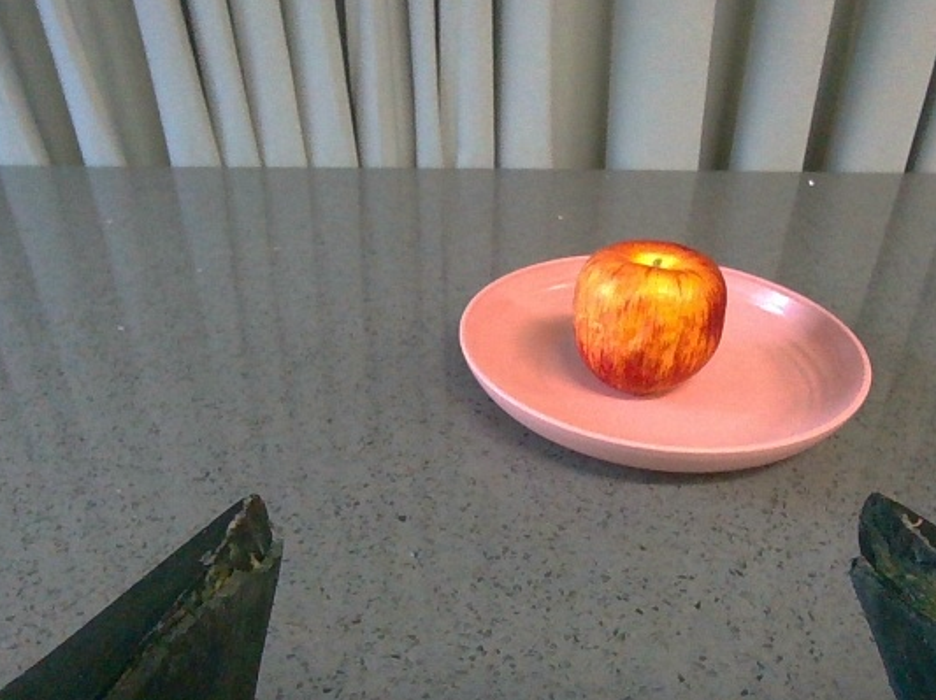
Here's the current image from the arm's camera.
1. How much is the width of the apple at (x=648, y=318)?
Approximately 6.5 centimeters
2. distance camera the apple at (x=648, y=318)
Approximately 29.5 centimeters
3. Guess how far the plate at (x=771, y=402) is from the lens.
Approximately 32.6 centimeters
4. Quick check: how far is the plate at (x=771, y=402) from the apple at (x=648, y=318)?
Approximately 8.1 centimeters
